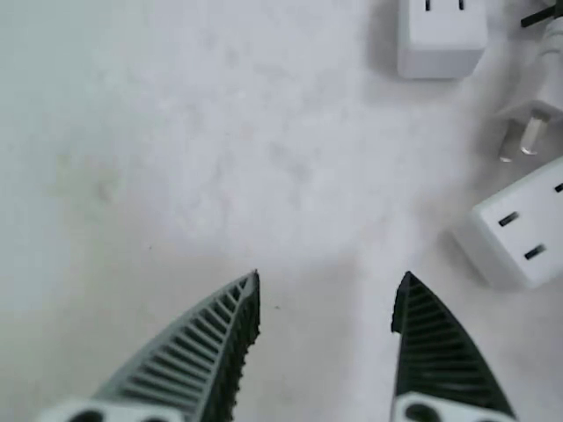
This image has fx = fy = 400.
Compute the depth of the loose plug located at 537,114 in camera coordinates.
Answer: 0.133 m
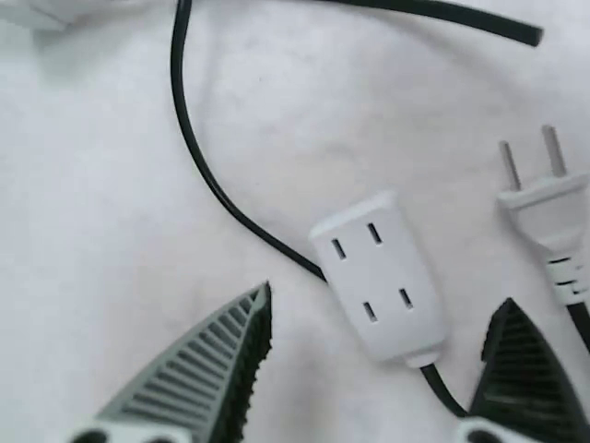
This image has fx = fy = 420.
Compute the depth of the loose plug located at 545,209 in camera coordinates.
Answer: 0.122 m
